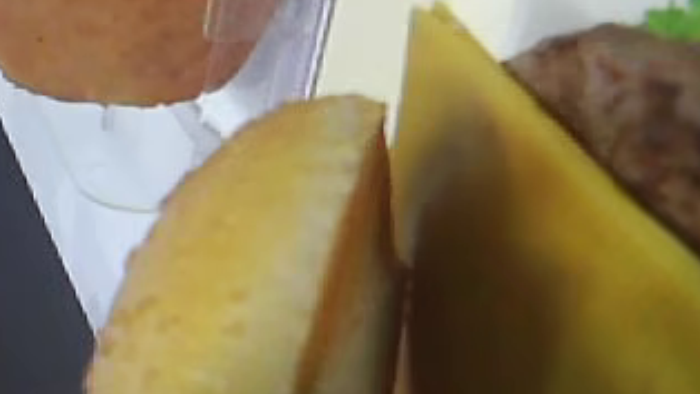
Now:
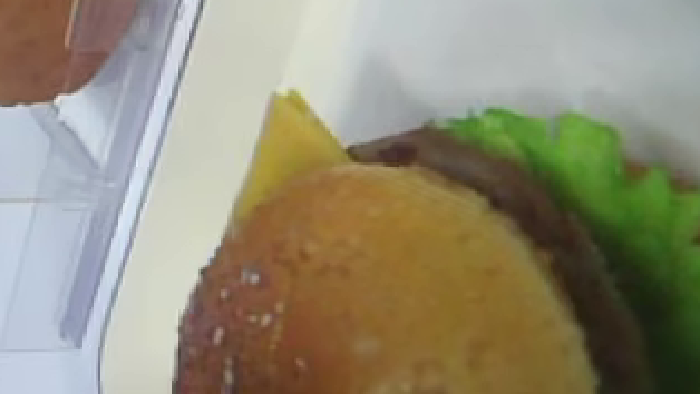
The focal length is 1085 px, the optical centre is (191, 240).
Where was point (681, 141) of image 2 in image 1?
out of view
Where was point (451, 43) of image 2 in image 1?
out of view
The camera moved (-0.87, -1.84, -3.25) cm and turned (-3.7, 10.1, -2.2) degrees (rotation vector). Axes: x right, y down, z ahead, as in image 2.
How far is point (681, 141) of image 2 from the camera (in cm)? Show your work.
In image 1: out of view, so can't triangulate
Estimated depth: about 18.5 cm
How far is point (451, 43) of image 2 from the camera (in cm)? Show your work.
In image 1: out of view, so can't triangulate
Estimated depth: about 22.8 cm
